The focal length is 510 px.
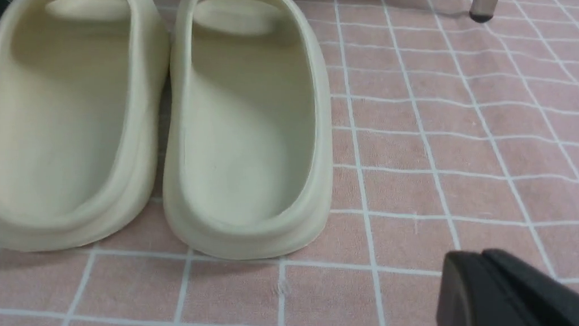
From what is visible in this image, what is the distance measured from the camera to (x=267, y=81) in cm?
36.9

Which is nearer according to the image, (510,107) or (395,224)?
(395,224)

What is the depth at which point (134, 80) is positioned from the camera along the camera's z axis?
0.301 metres

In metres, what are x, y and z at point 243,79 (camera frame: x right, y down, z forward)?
(-0.033, -0.060, 0.367)

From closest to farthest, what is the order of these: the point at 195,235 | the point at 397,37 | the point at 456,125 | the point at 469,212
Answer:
the point at 195,235
the point at 469,212
the point at 456,125
the point at 397,37

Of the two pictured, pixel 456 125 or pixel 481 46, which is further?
pixel 481 46

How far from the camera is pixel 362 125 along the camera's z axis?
37.1 centimetres

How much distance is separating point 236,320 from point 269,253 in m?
0.039

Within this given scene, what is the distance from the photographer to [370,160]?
34.4cm

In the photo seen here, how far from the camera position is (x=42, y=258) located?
10.42 inches

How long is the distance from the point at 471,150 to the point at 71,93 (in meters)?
0.273

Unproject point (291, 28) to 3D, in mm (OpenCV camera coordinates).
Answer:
(1, -91, 348)

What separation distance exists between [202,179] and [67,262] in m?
0.082

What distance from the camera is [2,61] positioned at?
303 millimetres

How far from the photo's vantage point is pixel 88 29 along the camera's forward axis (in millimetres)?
374

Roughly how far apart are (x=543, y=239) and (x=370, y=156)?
11.4 cm

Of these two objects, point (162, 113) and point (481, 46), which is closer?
point (162, 113)

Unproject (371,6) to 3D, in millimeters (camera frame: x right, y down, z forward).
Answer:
(82, -155, 515)

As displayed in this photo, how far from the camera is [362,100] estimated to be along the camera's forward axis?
1.294 ft

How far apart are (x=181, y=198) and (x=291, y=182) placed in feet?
0.209

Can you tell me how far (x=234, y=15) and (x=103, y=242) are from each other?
0.699ft

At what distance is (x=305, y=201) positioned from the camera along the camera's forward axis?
269mm

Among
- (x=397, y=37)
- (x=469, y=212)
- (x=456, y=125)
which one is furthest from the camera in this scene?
(x=397, y=37)
